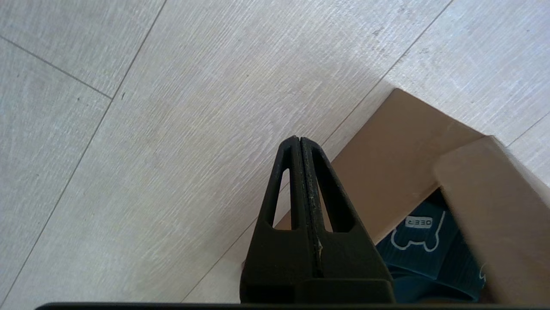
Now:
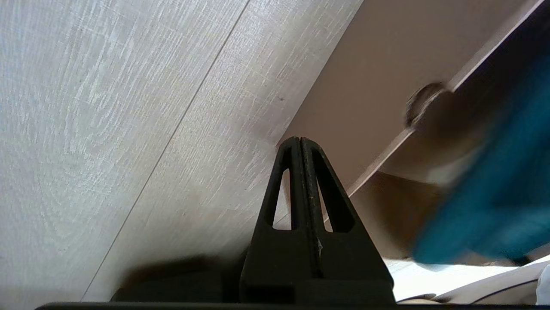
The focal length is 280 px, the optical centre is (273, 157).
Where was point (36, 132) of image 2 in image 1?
[104, 278]
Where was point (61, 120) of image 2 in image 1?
[125, 270]
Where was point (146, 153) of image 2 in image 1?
[178, 292]
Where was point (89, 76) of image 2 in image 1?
[155, 245]
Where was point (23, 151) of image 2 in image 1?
[89, 290]
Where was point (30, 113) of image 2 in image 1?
[106, 266]
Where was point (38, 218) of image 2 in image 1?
out of view
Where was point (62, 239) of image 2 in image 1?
out of view
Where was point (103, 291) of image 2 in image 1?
out of view
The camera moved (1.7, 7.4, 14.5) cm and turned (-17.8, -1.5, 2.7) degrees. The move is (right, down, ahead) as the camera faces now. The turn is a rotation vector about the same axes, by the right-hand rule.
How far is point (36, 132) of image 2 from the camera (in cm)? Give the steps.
In image 1: (104, 278)
Lens distortion: small
With the camera's turn undone = (104, 278) rotated by (17.8, 1.5, -2.7) degrees = (130, 190)
Disparity in x = 130 − 36 = 94 px
Pixels from centre = 130 − 273 = -143 px
Depth = (focal length × move right − pixels from centre × move ahead) ÷ disparity = (280 × 1.7 − (-143) × 14.5) ÷ 94 = (476 − (-2073.5)) ÷ 94 = 2549.5 ÷ 94 = 27.1 cm
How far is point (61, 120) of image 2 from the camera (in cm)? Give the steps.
In image 1: (125, 270)
Lens distortion: small
With the camera's turn undone = (125, 270) rotated by (17.8, 1.5, -2.7) degrees = (148, 183)
Disparity in x = 148 − 61 = 87 px
Pixels from centre = 148 − 273 = -125 px
Depth = (focal length × move right − pixels from centre × move ahead) ÷ disparity = (280 × 1.7 − (-125) × 14.5) ÷ 87 = (476 − (-1812.5)) ÷ 87 = 2288.5 ÷ 87 = 26.3 cm
